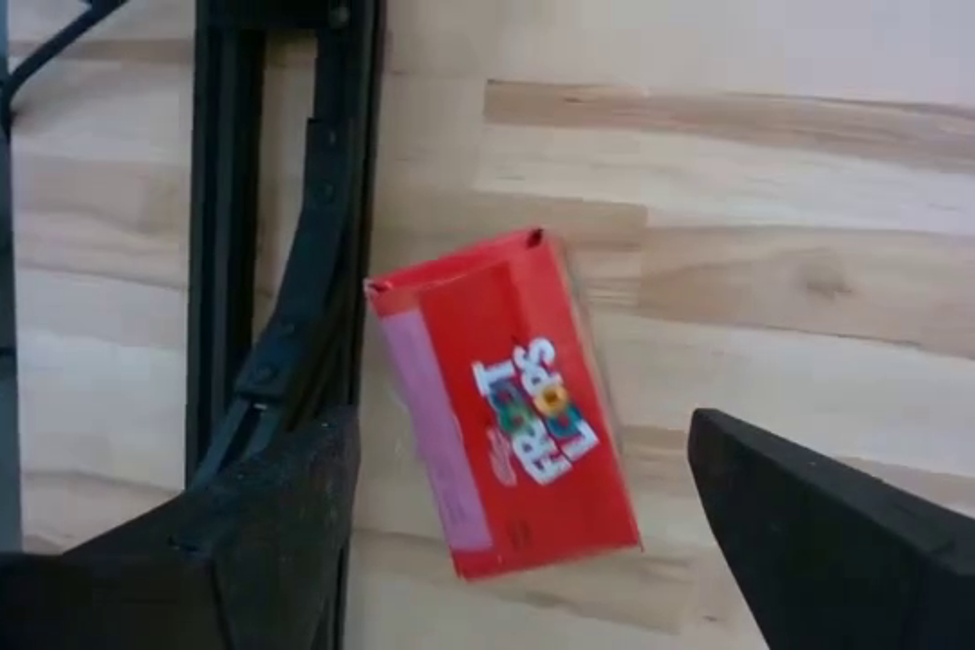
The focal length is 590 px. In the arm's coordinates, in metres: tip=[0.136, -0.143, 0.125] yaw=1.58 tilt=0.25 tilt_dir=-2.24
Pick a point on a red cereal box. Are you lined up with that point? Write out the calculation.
Red cereal box: at (513, 430)
Spot straight below the gripper: (533, 412)
Offset right in the picture ≈ -0.004 m
Offset up in the picture ≈ -0.004 m
Picture right, in the arm's axes = (cos(yaw), sin(yaw)) = (cos(1.58), sin(1.58)) = (-0.009, 1.000)
Picture up, in the arm's axes = (-sin(yaw), cos(yaw)) = (-1.000, -0.009)
Move = offset right * picture right + offset up * picture up = -0.004 * (-0.009, 1.000) + (-0.004) * (-1.000, -0.009) = (0.004, -0.004) m
Goal = tip + move = (0.136, -0.143) + (0.004, -0.004) = (0.140, -0.147) m
Distance to move = sqrt(0.004^2 + (-0.004)^2) = 0.006 m
Lined up (within 0.02 m)? 0.006 < 0.02, so yes
